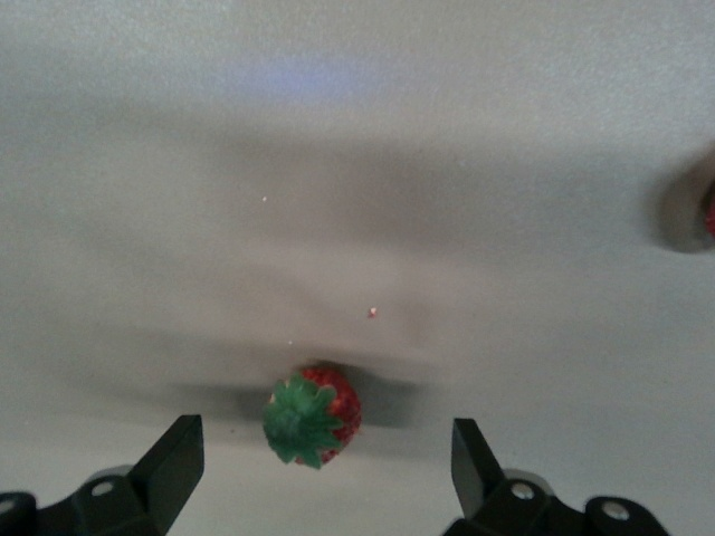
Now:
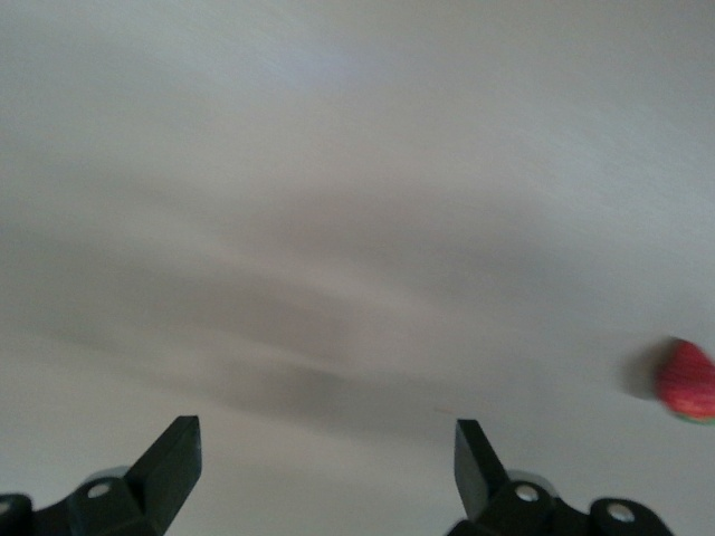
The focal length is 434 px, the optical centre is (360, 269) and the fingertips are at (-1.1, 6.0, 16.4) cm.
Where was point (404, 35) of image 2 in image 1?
out of view
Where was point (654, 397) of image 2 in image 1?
[708, 245]
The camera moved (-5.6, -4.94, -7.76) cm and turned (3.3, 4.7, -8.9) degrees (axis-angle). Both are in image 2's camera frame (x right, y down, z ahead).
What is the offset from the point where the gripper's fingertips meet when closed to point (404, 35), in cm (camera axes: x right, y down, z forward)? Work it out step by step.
Same point in image 1: out of view, so can't triangulate
Depth by eye ≈ 17.2 cm
Right of the camera = (x - centre x) × depth / focal length = (404 - 360) × 17.2 / 434 = 1.7 cm
Down from the camera = (y - centre y) × depth / focal length = (35 - 269) × 17.2 / 434 = -9.3 cm
From the fingertips = (right, down, depth) - fingertips = (1.7, -9.3, 17.2) - (-1.1, 6.0, 16.4) = (2.8, -15.3, 0.8) cm
Would the fingertips close on that exact spot? no
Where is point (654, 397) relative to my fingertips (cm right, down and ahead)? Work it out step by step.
Same point in image 1: (708, 245)
Lens distortion: small
With the camera's turn undone = (708, 245) rotated by (-3.3, -4.7, 8.9) degrees = (651, 319)
Parallax in y = 319 - 397 = -78 px
Pixels from centre = 319 - 269 = 50 px
Depth = (focal length × move down - pixels from centre × move ahead) / parallax = (434 × (-4.94) - 50 × (-7.76)) / (-78) = (-2143.96 - (-388)) / (-78) = -1755.96 / (-78) = 22.5 cm
Right of the camera ≈ 15.5 cm
Down from the camera ≈ 6.7 cm
From the fingertips = (right, down, depth) - fingertips = (15.5, 6.7, 22.5) - (-1.1, 6.0, 16.4) = (16.6, 0.7, 6.1) cm
Would the fingertips close on that exact spot? no
